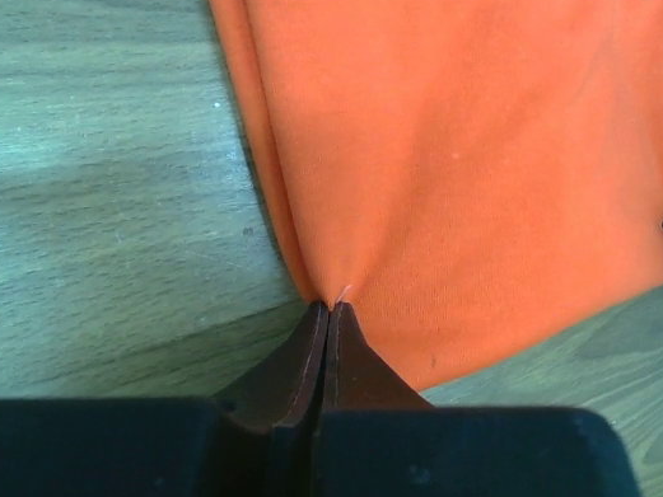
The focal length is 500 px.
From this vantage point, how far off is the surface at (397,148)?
Looks like 15.6 centimeters.

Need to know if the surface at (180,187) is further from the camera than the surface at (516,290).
No.

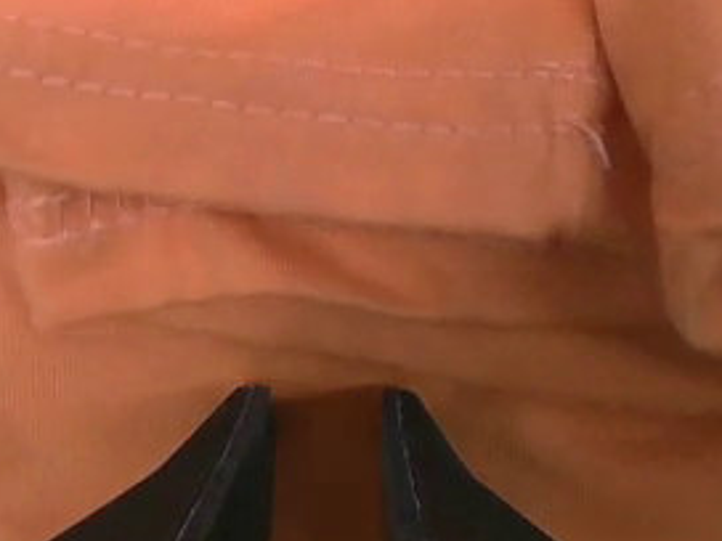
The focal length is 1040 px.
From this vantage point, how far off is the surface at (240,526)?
Looks like 10.8 centimeters.

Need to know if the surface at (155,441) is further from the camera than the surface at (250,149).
Yes.

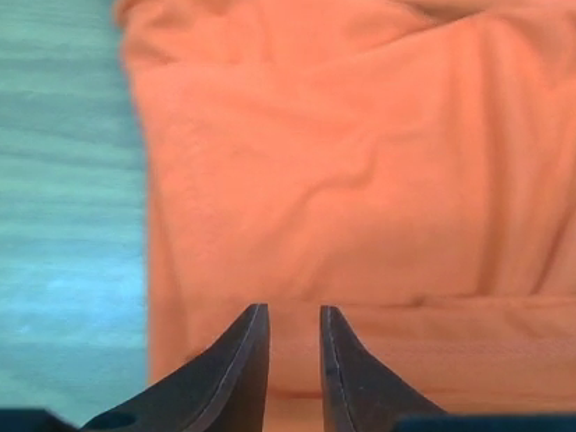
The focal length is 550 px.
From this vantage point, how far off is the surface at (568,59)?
Looks like 21.7 centimeters.

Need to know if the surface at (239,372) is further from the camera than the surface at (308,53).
No.

